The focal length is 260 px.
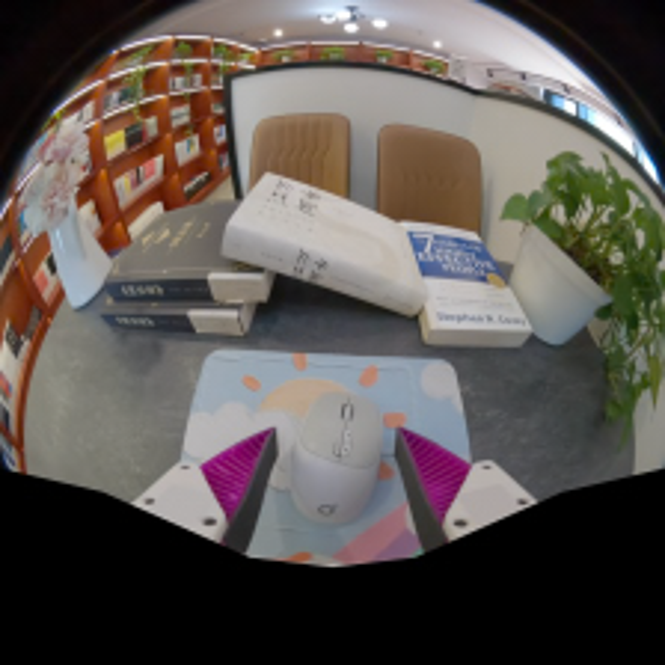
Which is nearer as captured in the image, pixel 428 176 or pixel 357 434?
pixel 357 434

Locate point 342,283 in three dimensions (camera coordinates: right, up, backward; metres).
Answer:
(0.009, 0.046, -0.245)

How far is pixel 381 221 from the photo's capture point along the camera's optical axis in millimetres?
320

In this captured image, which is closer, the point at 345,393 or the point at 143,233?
the point at 345,393

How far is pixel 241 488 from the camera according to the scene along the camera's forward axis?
89mm

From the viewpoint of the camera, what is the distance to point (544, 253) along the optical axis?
20.2cm

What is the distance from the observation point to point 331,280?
0.797 feet

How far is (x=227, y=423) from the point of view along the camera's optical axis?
206mm

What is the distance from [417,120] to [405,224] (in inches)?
36.12

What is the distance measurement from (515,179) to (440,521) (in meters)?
0.986

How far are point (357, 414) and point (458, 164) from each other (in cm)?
90.3

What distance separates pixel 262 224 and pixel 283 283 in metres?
0.105

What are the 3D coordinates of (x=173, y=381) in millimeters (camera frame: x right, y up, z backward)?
(-165, -51, -228)

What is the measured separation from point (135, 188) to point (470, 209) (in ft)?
7.011

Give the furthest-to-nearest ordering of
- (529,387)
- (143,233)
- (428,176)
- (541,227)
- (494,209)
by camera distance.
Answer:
(494,209), (428,176), (143,233), (529,387), (541,227)

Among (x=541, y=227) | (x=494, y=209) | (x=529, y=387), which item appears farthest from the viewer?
(x=494, y=209)

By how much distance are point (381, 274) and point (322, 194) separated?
0.144 m

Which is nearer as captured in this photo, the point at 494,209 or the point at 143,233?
the point at 143,233

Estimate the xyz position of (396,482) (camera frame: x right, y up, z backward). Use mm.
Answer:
(50, -120, -177)

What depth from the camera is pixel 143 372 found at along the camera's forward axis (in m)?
0.231

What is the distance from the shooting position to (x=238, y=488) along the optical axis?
89 mm

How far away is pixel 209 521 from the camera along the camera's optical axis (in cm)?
6.2

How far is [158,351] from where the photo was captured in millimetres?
249
